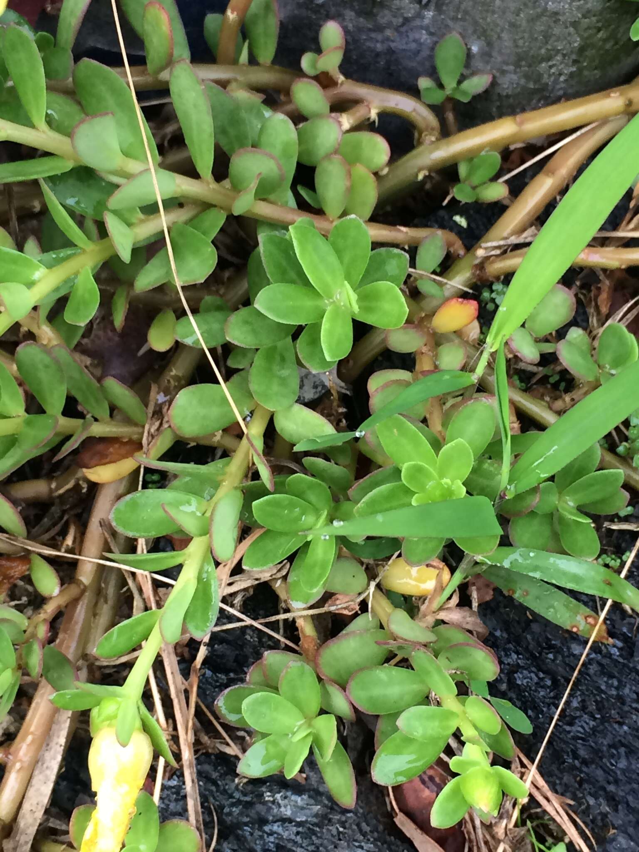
Question: Roughly how long would you say the creeping stem near 199,548 is in centimeters? Just the number.
Answer: 8.2

Question: How long is the narrow green grass leaf near 395,405, as best you can tell in centimeters? Just the number.
Answer: 4.9

Question: distance camera the succulent green leaf near 192,116
Use centimeters. Just the number.
Answer: 24.4

